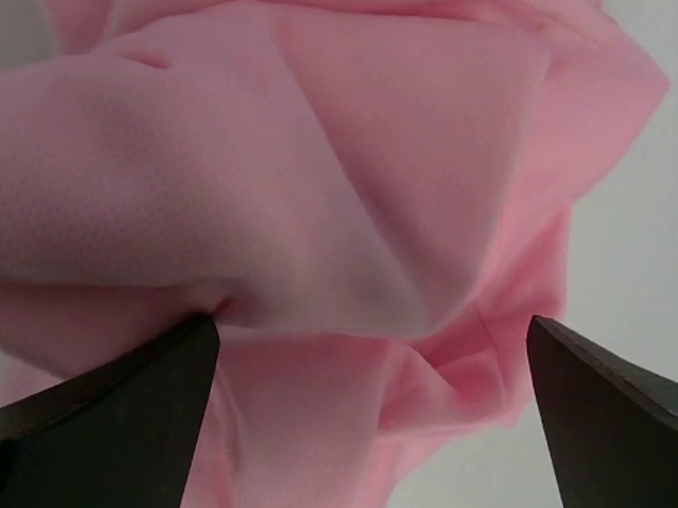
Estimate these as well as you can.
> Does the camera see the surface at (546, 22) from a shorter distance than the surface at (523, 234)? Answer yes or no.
Yes
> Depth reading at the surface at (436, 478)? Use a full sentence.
The estimated depth of the surface at (436, 478) from the camera is 234 mm.
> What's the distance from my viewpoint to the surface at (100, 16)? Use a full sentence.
Relative to the camera, the surface at (100, 16) sits at a depth of 144 mm.
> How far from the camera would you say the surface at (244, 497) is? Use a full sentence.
Along the camera's viewing axis, the surface at (244, 497) is 153 mm out.
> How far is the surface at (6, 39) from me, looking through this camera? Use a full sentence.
The picture puts the surface at (6, 39) at a depth of 164 mm.
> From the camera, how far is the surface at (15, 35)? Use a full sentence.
The surface at (15, 35) lies at roughly 165 mm from the camera.
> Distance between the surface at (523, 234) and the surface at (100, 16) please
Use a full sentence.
A straight line from the surface at (523, 234) to the surface at (100, 16) would be 143 mm long.
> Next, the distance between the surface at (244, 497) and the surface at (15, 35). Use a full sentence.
From the surface at (244, 497) to the surface at (15, 35) it is 143 mm.
